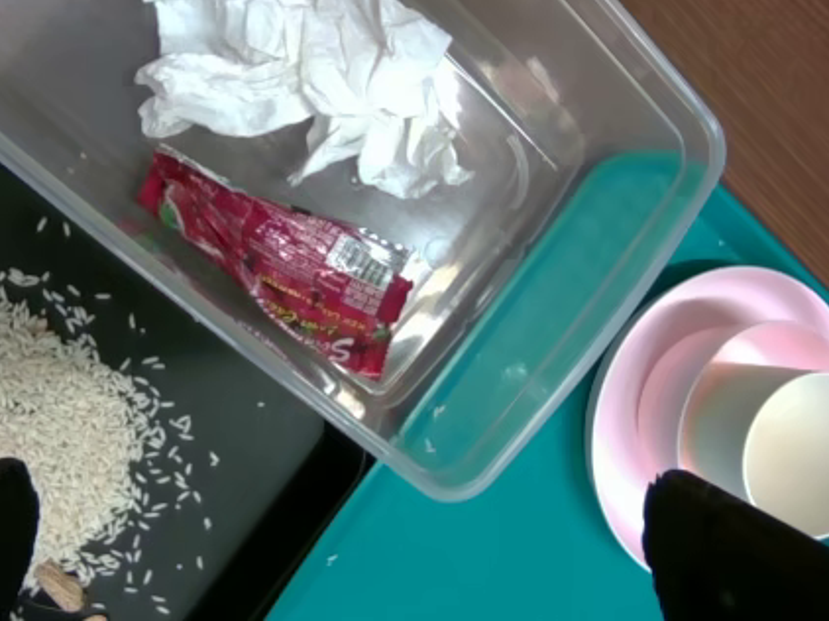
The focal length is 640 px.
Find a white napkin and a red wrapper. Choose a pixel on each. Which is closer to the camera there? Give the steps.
White napkin: pixel (291, 50), depth ≈ 26.2 cm
Red wrapper: pixel (313, 268), depth ≈ 30.4 cm
Compare the depths: 26.2 < 30.4
Closer to the camera: white napkin
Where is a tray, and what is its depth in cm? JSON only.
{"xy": [509, 555], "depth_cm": 35.5}
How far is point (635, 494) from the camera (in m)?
0.353
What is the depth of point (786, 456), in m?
0.288
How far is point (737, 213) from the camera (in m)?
0.358
